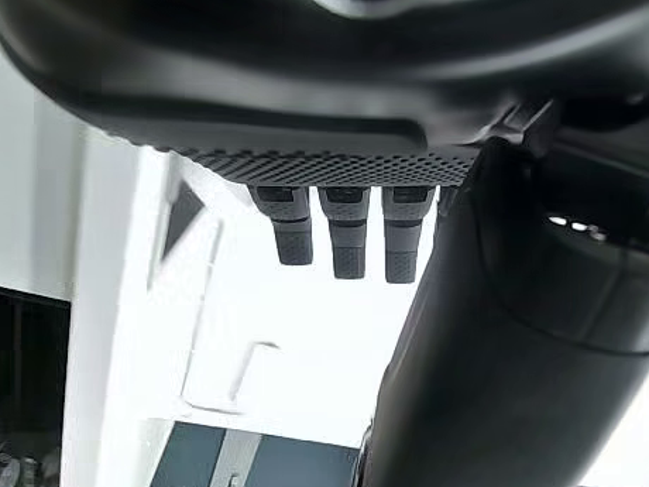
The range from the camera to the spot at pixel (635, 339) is 2 in.
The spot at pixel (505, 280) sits 2 in from the camera.
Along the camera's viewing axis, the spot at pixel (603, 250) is 2 in out.
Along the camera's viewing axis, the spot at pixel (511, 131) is 2 in out.
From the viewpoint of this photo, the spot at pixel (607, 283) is 2 in away.
